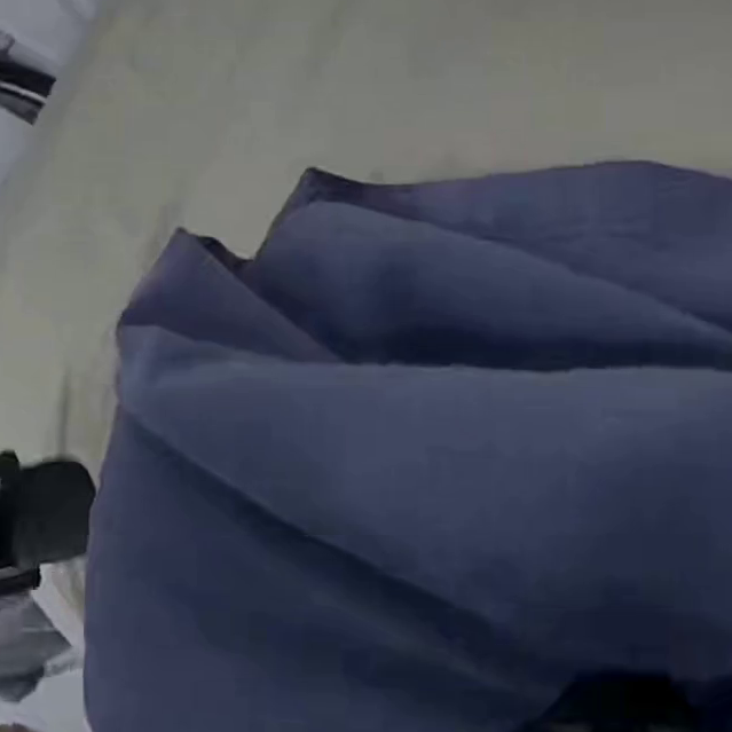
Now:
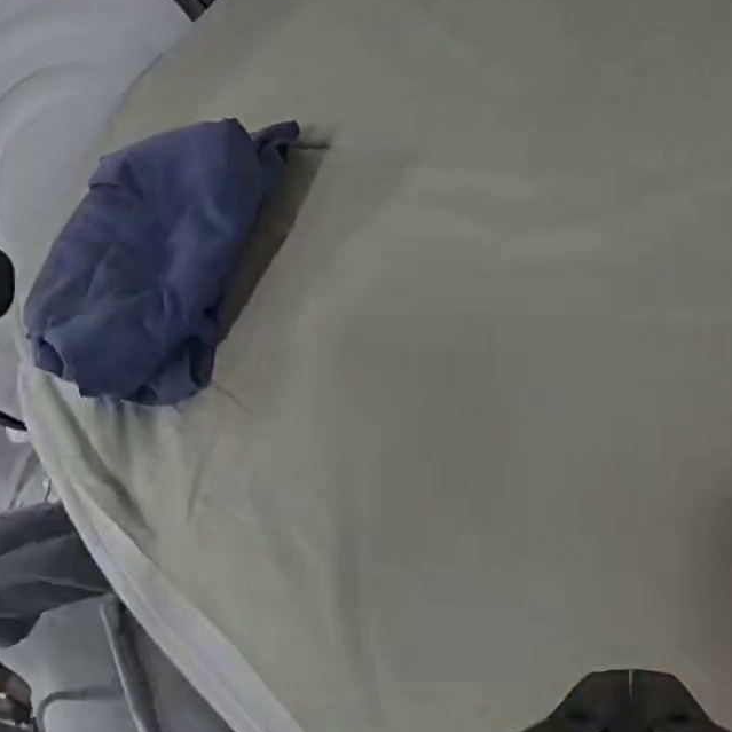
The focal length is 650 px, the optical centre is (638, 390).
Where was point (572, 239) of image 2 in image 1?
[162, 205]
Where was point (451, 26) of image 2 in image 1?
[141, 72]
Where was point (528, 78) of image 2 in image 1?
[166, 93]
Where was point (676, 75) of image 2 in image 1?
[234, 44]
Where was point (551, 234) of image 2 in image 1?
[155, 206]
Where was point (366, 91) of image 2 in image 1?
[97, 147]
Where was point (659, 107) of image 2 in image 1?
[219, 76]
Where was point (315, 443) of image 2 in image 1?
[63, 417]
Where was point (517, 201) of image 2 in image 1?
[144, 191]
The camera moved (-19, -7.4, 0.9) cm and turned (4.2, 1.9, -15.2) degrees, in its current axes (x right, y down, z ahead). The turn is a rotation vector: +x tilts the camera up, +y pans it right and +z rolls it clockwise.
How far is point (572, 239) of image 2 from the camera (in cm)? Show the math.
Match in image 1: (162, 205)
Lens distortion: too large to triangulate
Depth by eye ~ 25.2 cm
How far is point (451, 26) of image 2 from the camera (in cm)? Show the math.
Match in image 1: (141, 72)
Lens distortion: too large to triangulate
Depth by eye ~ 34.5 cm
